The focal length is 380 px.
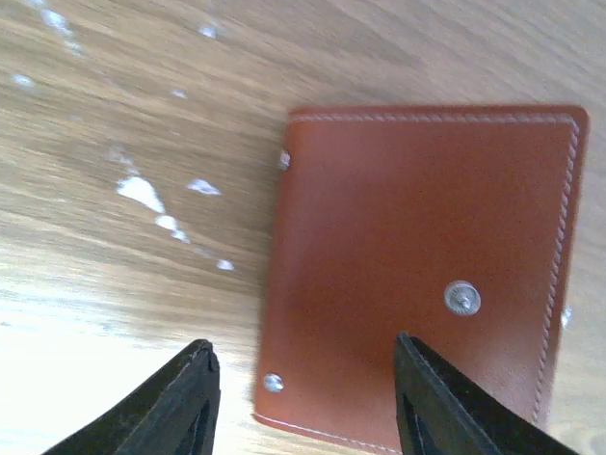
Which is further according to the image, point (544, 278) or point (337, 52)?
point (337, 52)

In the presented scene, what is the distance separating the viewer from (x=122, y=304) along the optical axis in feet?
0.394

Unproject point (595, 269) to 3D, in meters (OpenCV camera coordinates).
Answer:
(0.138, 0.020, 0.175)

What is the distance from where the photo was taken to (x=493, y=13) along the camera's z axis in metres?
0.144

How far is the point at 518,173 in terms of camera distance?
0.285 ft

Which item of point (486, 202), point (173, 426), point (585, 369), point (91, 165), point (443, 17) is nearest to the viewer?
point (173, 426)

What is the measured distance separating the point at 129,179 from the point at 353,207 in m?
0.069

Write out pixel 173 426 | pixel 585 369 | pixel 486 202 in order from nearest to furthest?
pixel 173 426 → pixel 486 202 → pixel 585 369

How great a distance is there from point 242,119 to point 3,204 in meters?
0.074

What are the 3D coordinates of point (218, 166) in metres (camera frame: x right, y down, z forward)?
(-0.028, -0.020, 0.123)

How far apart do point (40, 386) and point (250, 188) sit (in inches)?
3.54

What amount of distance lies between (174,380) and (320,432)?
0.195ft

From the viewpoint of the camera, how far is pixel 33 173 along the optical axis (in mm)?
109

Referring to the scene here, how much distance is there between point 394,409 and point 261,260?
6.2 cm

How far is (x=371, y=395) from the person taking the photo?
0.104 metres

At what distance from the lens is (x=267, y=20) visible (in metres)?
0.122

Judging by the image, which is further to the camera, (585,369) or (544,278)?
(585,369)

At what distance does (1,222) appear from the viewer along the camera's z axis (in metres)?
0.108

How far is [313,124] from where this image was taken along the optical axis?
0.380ft

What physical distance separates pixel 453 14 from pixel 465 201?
0.089 m

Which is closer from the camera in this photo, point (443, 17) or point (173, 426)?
point (173, 426)

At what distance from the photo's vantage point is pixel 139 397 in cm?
6.4

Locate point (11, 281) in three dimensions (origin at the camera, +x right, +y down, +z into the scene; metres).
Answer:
(-0.086, 0.016, 0.111)
